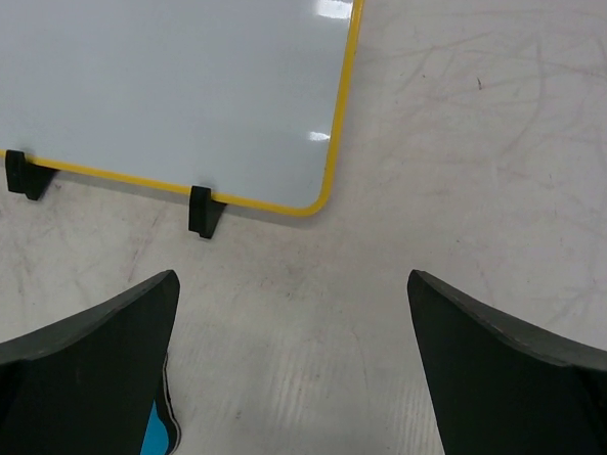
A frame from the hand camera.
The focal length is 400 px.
Need depth of the spot at column 492, row 420 from the camera. (Unit: cm) Roughly is fine. Answer in a sentence.
The camera sees the spot at column 492, row 420 at a depth of 9 centimetres.

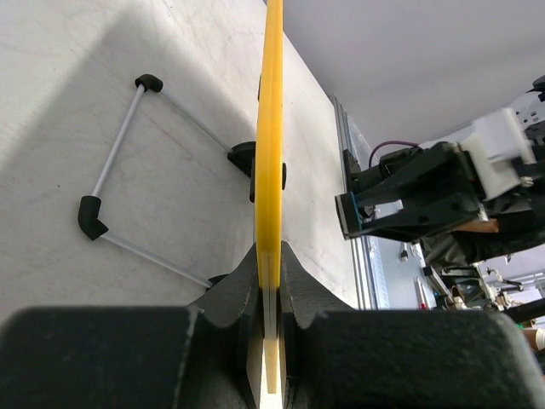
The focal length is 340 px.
Need depth of the spot at column 464, row 164 from the camera. (Unit: cm) Roughly is fine. Answer in a sentence.
The camera sees the spot at column 464, row 164 at a depth of 30 centimetres.

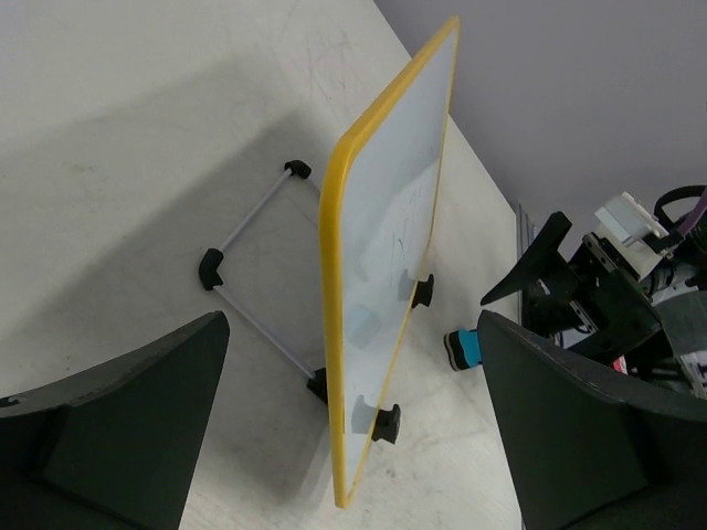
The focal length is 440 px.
Need depth of the spot at column 378, row 326 from the camera. (Unit: cm) Roughly is fine. Answer in a sentence.
The camera sees the spot at column 378, row 326 at a depth of 24 centimetres.

